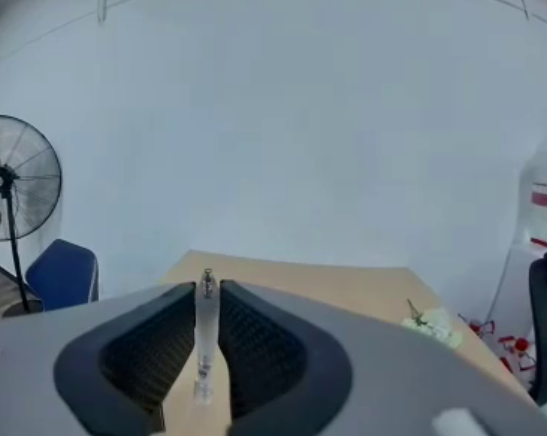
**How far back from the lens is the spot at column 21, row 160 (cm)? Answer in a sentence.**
Relative to the camera, the spot at column 21, row 160 sits at a depth of 75.6 cm.

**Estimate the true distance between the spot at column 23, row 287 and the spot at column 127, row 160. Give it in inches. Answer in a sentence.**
The real-world distance between the spot at column 23, row 287 and the spot at column 127, row 160 is approximately 47.6 in.

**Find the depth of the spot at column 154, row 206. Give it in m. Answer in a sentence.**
In this image, the depth of the spot at column 154, row 206 is roughly 0.979 m.

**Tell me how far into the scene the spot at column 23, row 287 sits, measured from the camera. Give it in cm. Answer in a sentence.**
In camera coordinates, the spot at column 23, row 287 has a depth of 92.9 cm.

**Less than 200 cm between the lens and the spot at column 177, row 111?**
yep

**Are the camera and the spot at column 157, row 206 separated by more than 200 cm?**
nope

